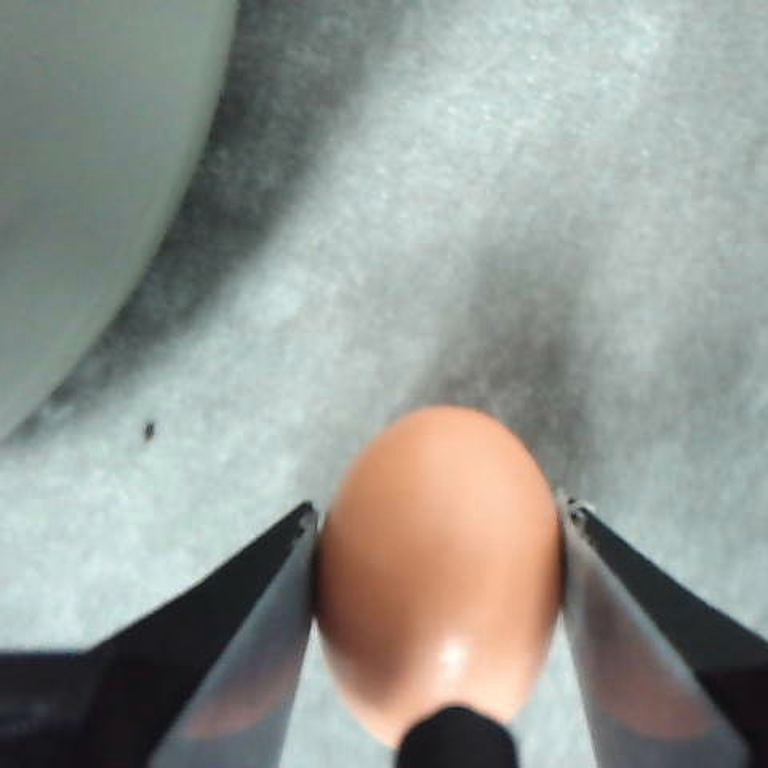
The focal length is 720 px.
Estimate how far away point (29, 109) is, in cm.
11.9
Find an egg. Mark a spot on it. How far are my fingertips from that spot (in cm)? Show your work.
Where the fingertips would meet: pixel (447, 521), depth: about 13.4 cm
Egg: pixel (440, 575), depth: about 10.4 cm
Ahead = object depth - fingertip depth = 10.4 - 13.4 = -3.0 cm
Right of the fingertips: about -0.1 cm
Down from the fingertips: about 0.2 cm
Distance = sqrt(ahead^2 + right^2 + down^2) = sqrt((-3.0)^2 + (-0.1)^2 + 0.2^2) = 3.0 cm
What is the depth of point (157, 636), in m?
0.083
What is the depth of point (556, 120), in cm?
13.9
